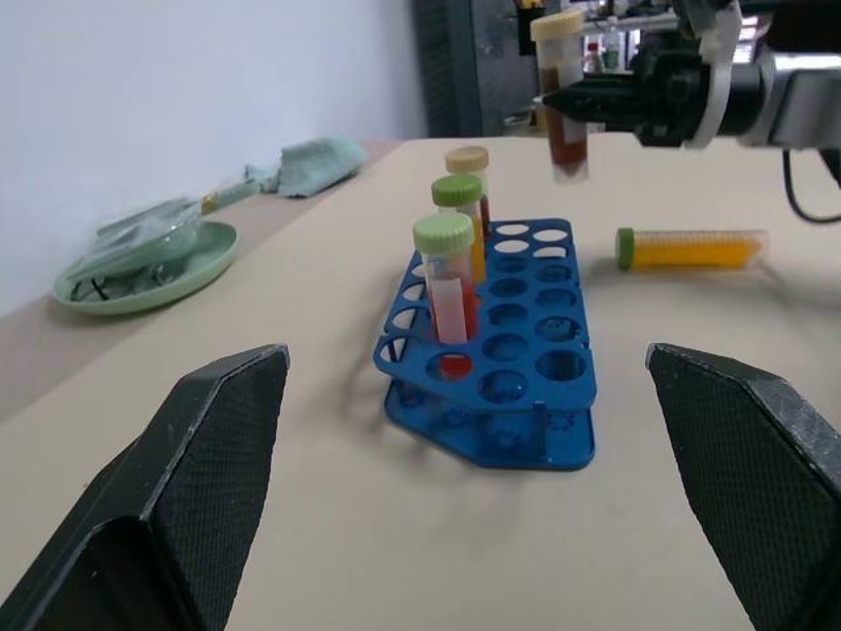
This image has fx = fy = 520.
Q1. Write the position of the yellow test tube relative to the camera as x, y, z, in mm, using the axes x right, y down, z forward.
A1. [187, -61, 432]

